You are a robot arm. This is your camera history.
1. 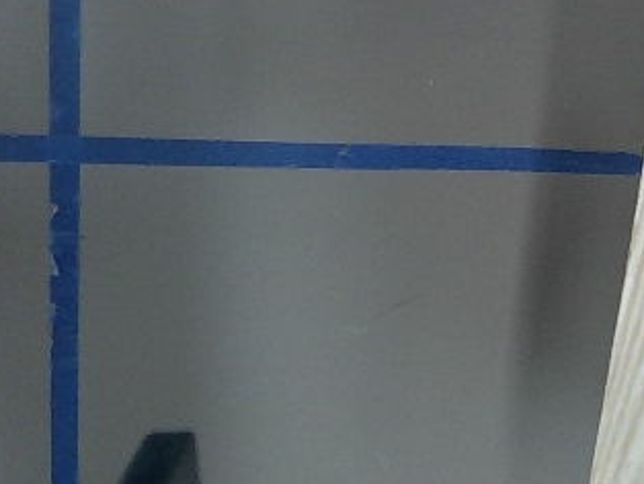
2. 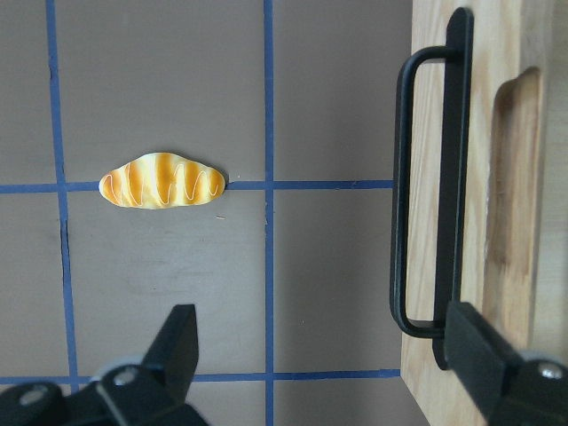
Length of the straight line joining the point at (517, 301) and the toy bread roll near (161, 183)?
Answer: 38.4 cm
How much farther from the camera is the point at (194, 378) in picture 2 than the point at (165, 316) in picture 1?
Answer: 11.8 cm
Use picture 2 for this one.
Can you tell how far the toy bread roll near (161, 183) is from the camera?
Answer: 47.5 cm
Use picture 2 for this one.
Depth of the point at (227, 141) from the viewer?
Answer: 48.6 cm
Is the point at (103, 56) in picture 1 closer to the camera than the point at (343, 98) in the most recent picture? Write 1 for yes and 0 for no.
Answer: 1
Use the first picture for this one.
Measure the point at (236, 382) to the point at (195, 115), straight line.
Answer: 11.6 cm
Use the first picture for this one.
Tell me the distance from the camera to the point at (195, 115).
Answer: 37.4 cm
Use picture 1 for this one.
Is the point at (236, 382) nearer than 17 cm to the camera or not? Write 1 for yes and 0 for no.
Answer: 0
